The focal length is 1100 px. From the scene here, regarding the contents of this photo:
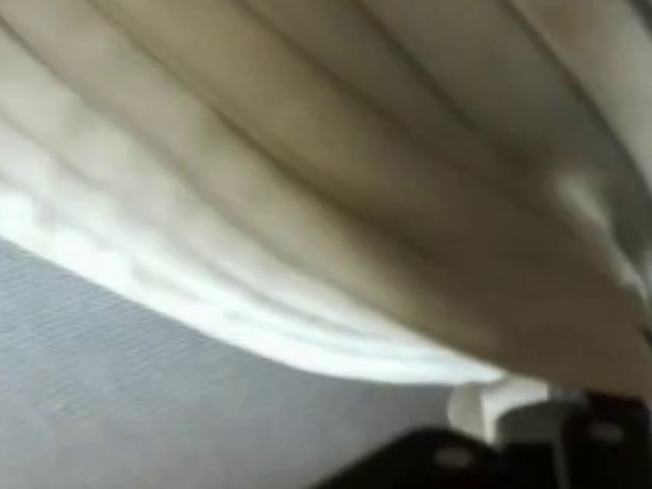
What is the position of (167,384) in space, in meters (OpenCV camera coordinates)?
(-0.049, 0.044, 0.343)

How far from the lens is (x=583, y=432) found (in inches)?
4.92

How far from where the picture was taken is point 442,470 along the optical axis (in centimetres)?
11.7

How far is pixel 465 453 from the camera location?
11.9 centimetres

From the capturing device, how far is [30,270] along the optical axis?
12.83 inches

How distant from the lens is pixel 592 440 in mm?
123

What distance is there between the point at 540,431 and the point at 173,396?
22.4cm

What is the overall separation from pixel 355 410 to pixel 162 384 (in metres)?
0.061

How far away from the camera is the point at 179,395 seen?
34.5 cm

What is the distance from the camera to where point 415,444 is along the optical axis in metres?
0.120

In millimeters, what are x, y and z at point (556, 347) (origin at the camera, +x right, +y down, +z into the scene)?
(33, 15, 155)

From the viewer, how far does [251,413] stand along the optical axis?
1.139 ft

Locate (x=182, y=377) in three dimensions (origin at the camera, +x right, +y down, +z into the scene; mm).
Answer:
(-44, 41, 342)

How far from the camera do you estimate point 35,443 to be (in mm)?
354
